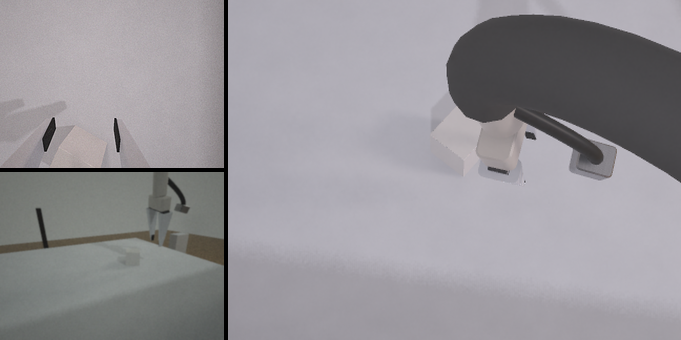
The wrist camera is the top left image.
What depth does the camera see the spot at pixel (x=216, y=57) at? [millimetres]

170 millimetres.

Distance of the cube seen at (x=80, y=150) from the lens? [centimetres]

Estimated at 17.0 centimetres.

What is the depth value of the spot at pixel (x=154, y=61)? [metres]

Around 0.179 metres.

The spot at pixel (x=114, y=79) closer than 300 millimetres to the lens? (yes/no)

yes

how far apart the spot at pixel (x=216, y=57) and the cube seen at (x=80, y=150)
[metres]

Just about 0.186 metres.

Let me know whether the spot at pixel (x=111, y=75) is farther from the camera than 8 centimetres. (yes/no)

yes

